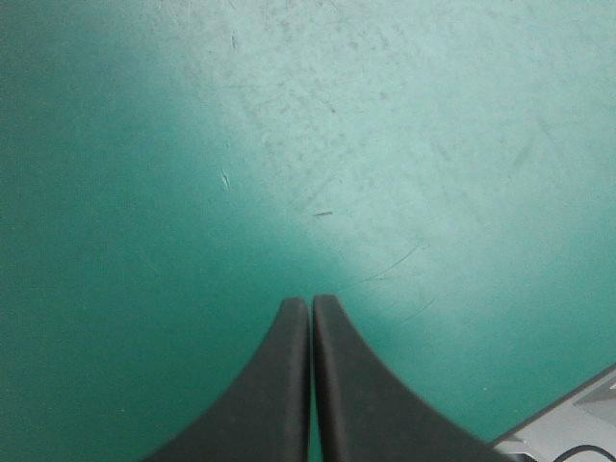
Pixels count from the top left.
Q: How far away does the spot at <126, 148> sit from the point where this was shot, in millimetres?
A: Around 235 mm.
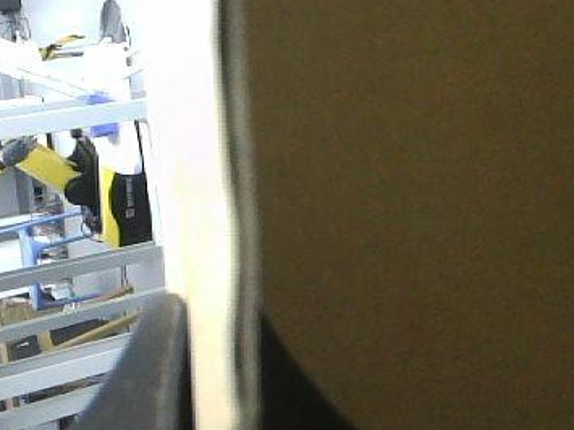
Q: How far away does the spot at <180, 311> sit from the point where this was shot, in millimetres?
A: Around 107 mm.
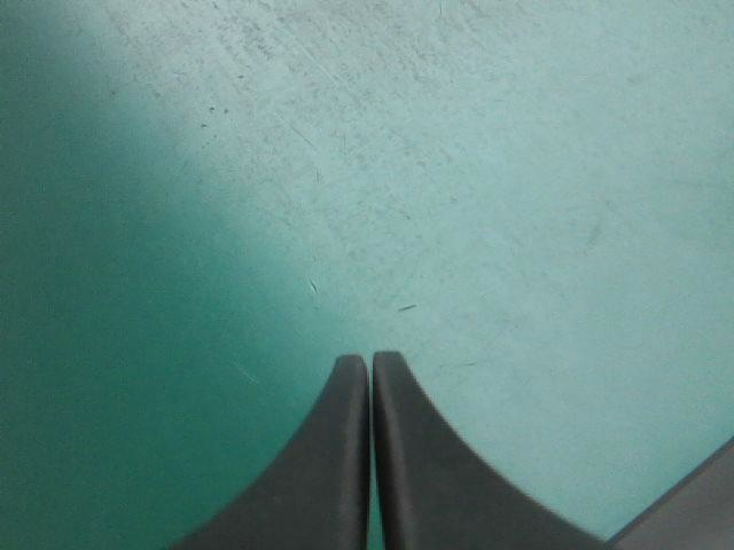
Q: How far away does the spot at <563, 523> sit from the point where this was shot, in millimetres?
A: Around 62 mm.
